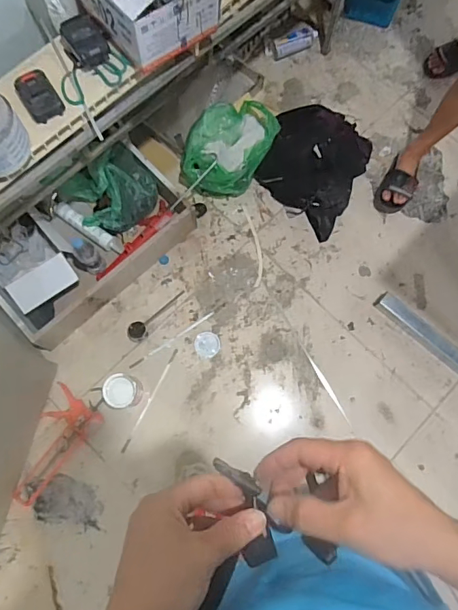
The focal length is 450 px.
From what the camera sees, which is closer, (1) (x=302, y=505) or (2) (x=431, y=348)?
(1) (x=302, y=505)

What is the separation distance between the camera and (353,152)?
162.0 cm

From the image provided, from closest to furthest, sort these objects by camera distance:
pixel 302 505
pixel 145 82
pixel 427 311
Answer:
pixel 302 505, pixel 145 82, pixel 427 311

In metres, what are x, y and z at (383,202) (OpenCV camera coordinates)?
(0.548, -0.365, 1.604)

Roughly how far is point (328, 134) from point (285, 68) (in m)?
0.332

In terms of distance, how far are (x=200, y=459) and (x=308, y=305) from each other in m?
0.601

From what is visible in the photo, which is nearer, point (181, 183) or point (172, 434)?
point (172, 434)

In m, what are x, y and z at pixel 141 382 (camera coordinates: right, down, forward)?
(-0.281, 0.246, 1.445)

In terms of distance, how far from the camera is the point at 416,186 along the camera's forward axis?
1.601m

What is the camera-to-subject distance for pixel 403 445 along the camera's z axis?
1.403 metres

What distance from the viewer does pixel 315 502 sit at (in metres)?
0.325

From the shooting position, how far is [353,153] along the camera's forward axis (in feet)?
5.308

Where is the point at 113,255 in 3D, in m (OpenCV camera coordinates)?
(-0.385, -0.167, 1.514)

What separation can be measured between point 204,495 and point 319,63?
174.0 cm

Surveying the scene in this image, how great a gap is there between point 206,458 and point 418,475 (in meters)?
0.639

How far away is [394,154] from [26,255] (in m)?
1.336

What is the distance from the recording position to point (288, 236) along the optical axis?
5.184ft

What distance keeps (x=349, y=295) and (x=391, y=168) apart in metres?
0.504

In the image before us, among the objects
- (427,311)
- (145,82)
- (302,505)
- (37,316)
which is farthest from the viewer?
(427,311)

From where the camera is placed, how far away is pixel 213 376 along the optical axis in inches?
56.90

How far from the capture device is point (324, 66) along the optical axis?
1.705 m

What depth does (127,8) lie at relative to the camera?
0.931 metres
